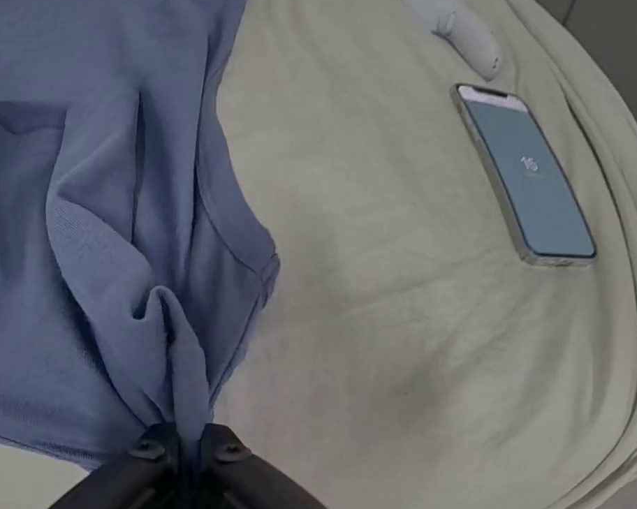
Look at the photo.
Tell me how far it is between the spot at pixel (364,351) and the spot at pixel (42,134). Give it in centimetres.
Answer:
20.4 centimeters.
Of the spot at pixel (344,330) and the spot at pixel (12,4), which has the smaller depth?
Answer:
The spot at pixel (344,330).
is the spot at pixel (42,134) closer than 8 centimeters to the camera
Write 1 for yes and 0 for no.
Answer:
0
